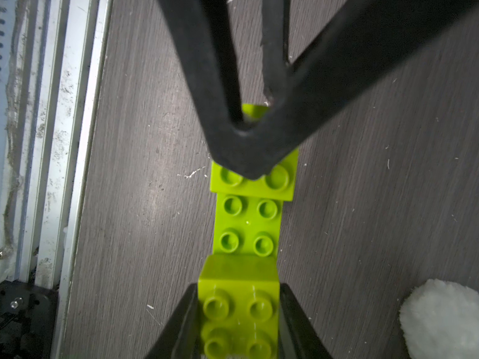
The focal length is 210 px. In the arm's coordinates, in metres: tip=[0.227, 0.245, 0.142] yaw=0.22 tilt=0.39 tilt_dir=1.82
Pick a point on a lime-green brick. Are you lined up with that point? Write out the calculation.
Lime-green brick: pixel (239, 309)
Going straight down, the gripper lands at: (243, 293)
Error right in the image ≈ -0.001 m
Error up in the image ≈ 0.003 m
Image right, in the arm's axes = (cos(yaw), sin(yaw)) = (cos(0.22), sin(0.22)) = (0.976, 0.218)
Image up, in the arm's axes = (-sin(yaw), cos(yaw)) = (-0.218, 0.976)
Move = error right × image right + error up × image up = -0.001 × (0.976, 0.218) + 0.003 × (-0.218, 0.976) = (-0.002, 0.003) m
Goal = tip + move = (0.227, 0.245) + (-0.002, 0.003) = (0.225, 0.248) m
Length of the move = √((-0.002)² + 0.003²) = 0.004 m
Lined up (within 0.02 m)? 0.004 < 0.02, so yes
